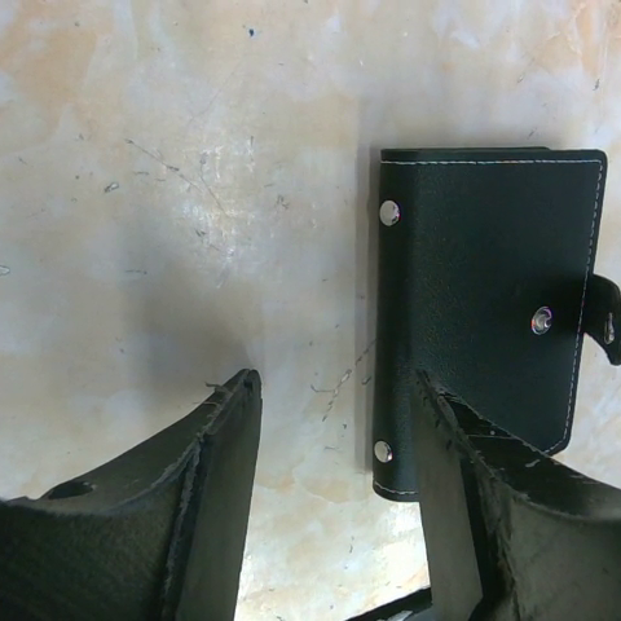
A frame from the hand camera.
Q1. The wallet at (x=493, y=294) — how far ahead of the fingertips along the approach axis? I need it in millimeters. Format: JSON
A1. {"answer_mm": 29}

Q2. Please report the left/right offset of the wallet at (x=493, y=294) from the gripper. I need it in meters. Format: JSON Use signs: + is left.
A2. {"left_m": -0.048}

